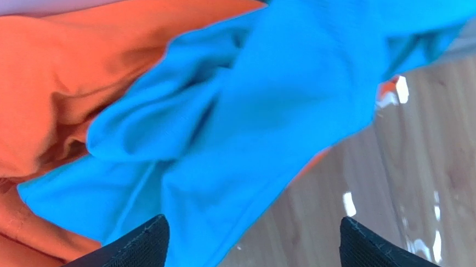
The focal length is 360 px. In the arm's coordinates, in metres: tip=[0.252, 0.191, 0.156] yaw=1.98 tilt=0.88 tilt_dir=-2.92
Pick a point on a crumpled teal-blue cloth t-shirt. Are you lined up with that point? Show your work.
Crumpled teal-blue cloth t-shirt: pixel (254, 121)
Spot straight below the gripper: (229, 210)
Offset right in the picture: about 0.012 m
Offset up in the picture: about 0.053 m
Picture right, in the arm's axes = (cos(yaw), sin(yaw)) = (cos(1.98), sin(1.98)) = (-0.398, 0.917)
Picture up, in the arm's axes = (-sin(yaw), cos(yaw)) = (-0.917, -0.398)
Move = offset right * picture right + offset up * picture up = 0.012 * (-0.398, 0.917) + 0.053 * (-0.917, -0.398) = (-0.053, -0.010) m
New position = tip + move = (0.252, 0.191) + (-0.053, -0.010) = (0.199, 0.181) m
Length of the move = sqrt((-0.053)^2 + (-0.010)^2) = 0.054 m
Lined up (within 0.02 m)? 0.054 >= 0.02, so no
